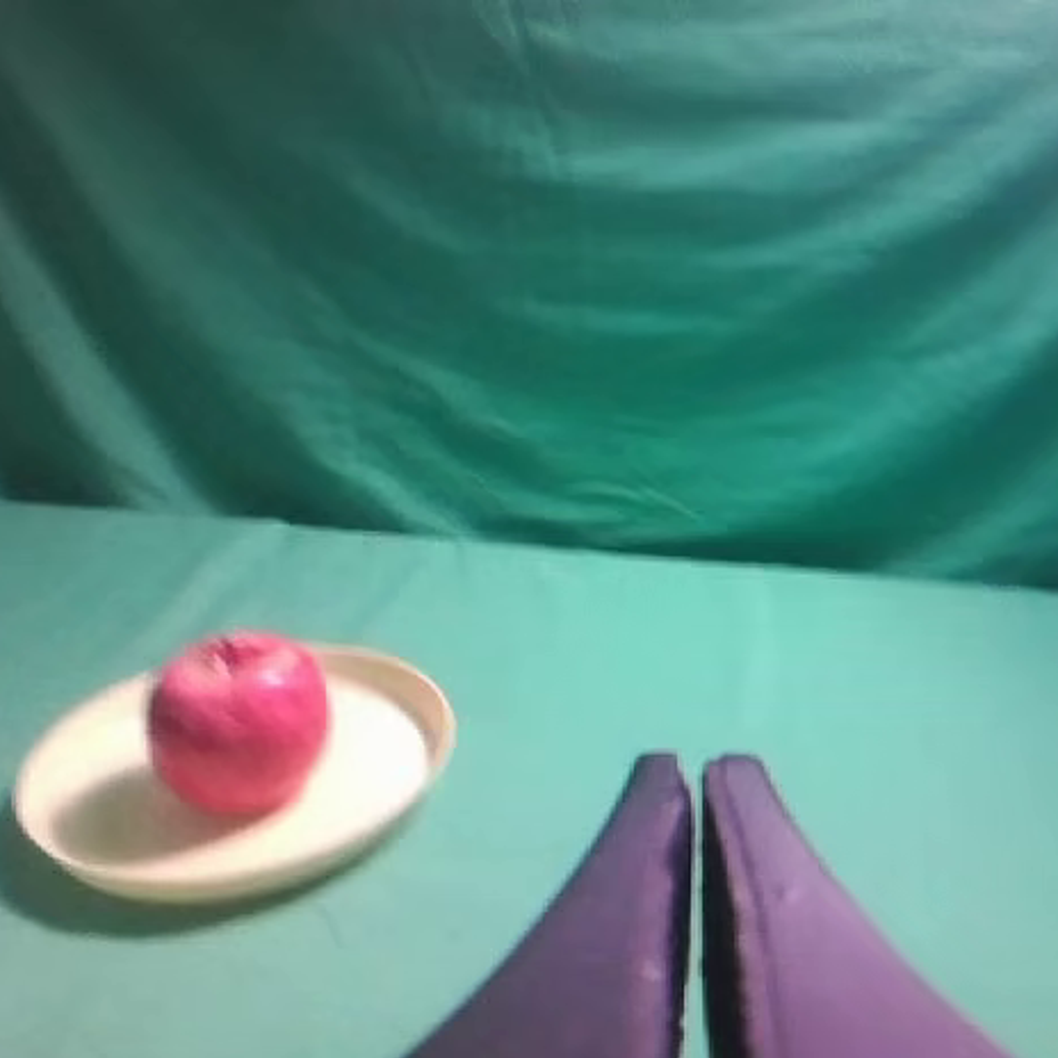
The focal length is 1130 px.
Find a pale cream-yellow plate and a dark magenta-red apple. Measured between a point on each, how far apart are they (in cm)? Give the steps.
Pale cream-yellow plate: at (99, 828), depth ≈ 49.5 cm
Dark magenta-red apple: at (238, 721), depth ≈ 48.2 cm
Gap across the image ≈ 8.2 cm
Depth gap = 49.5 - 48.2 = 1.3 cm
Total distance = √(gap across the image² + depth gap²) = √(8.2² + 1.3²) = 8.3 cm
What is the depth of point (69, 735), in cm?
53.5
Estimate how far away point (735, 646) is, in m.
0.665
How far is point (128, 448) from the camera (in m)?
0.836
